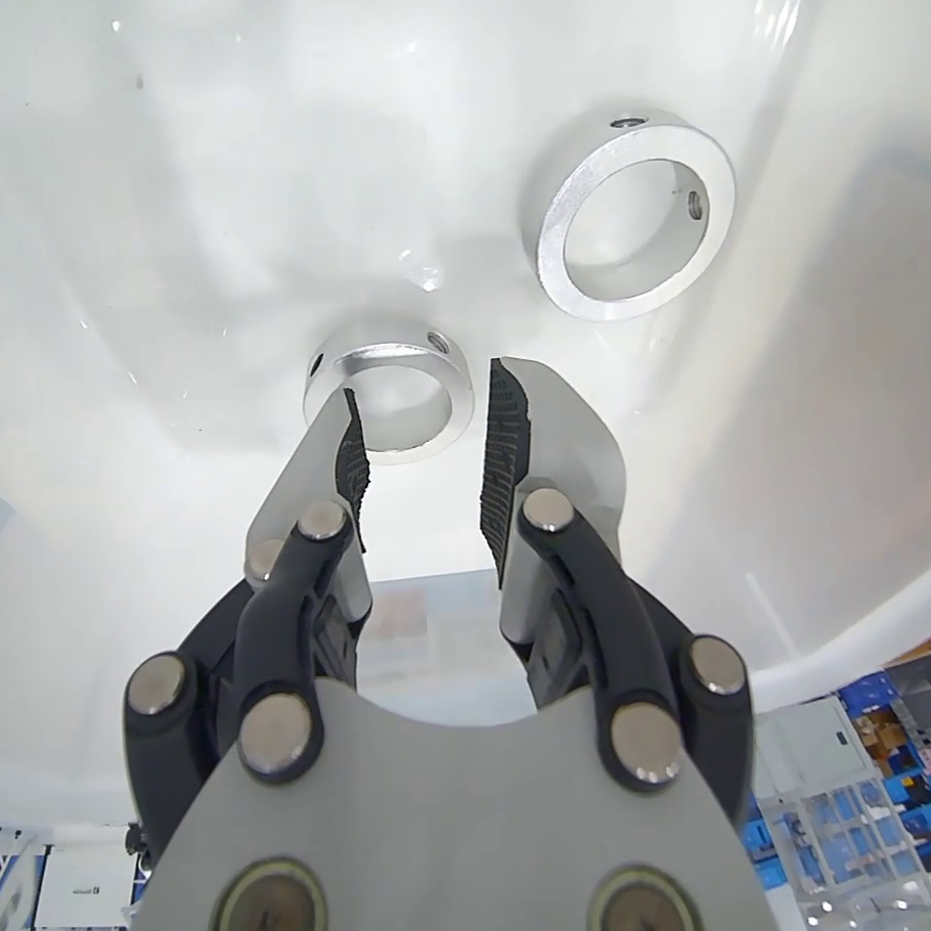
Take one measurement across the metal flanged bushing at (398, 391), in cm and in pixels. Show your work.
Real span ≈ 5.0 cm
Endpoints: (320, 345), (463, 429)
Span in pixels = √((463 - 320)² + (429 - 345)²) = 166 px
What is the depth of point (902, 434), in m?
0.108
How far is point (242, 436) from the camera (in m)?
0.168
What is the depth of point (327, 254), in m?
0.125
